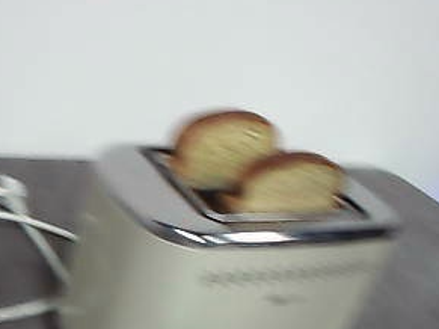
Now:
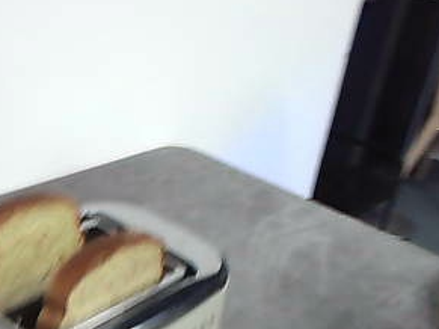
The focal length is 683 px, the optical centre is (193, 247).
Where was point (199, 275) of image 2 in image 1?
[368, 223]
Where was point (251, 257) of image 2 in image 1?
[424, 272]
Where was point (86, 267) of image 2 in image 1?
[269, 163]
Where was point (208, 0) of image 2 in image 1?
out of view
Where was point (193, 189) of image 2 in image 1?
[386, 205]
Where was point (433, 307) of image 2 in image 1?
out of view
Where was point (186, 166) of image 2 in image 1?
[385, 186]
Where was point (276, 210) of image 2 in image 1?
out of view
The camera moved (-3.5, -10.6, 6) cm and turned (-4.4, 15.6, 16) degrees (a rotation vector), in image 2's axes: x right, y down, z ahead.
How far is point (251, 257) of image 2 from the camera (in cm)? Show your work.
Match in image 1: (424, 272)
Lens distortion: small
With the camera's turn undone = (424, 272) rotated by (4.4, -15.6, -16) degrees = (223, 184)
Disparity in y = 184 - 257 = -73 px
Pixels from centre = 184 - 247 = -63 px
Depth = (focal length * move down - pixels from centre * move ahead) / disparity = (683 * (-10.6) - (-63) * 6) / (-73) = (-7239.8 - (-378)) / (-73) = -6861.8 / (-73) = 94.0 cm
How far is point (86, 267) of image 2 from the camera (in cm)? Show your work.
Match in image 1: (269, 163)
Lens distortion: small
With the camera's turn undone = (269, 163) rotated by (4.4, -15.6, -16) degrees = (49, 116)
Disparity in y = 116 - 267 = -151 px
Pixels from centre = 116 - 247 = -131 px
Depth = (focal length * move down - pixels from centre * move ahead) / disparity = (683 * (-10.6) - (-131) * 6) / (-151) = (-7239.8 - (-786)) / (-151) = -6453.8 / (-151) = 42.7 cm
